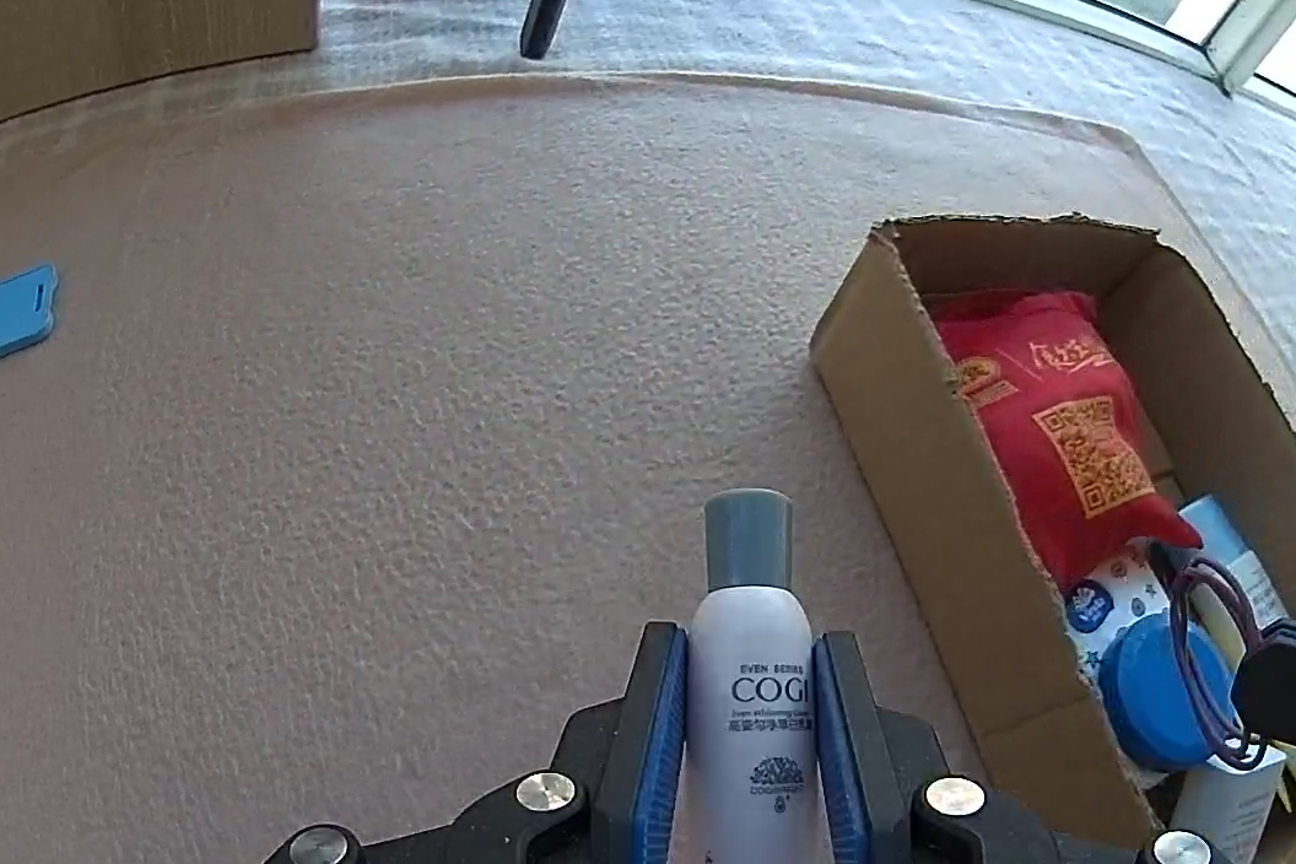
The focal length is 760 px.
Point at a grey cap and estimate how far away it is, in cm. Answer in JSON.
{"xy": [748, 523], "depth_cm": 12.9}
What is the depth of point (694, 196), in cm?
30.0
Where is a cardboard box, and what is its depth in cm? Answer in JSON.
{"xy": [1225, 406], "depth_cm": 27.8}
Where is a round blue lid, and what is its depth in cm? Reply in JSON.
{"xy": [1144, 695], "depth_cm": 18.7}
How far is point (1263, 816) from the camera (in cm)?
18.4
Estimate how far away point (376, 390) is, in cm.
21.5
